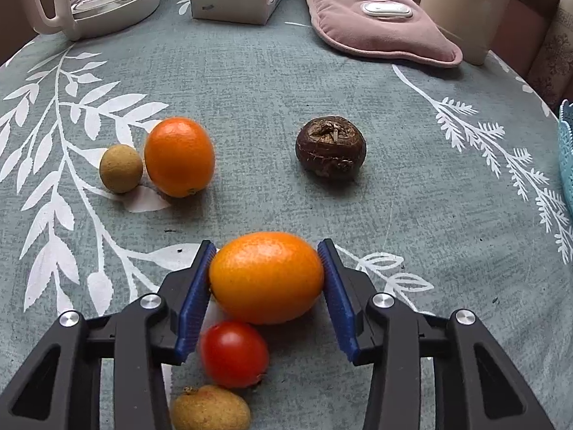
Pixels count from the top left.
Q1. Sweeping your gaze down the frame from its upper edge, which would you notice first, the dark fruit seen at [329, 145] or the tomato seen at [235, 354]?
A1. The dark fruit.

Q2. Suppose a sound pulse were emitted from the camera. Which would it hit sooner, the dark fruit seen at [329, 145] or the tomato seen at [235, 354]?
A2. The tomato.

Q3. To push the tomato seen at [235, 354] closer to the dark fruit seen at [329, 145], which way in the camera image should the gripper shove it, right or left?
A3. Right.

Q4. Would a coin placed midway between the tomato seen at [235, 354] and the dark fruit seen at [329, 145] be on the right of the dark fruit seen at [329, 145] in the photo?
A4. No.

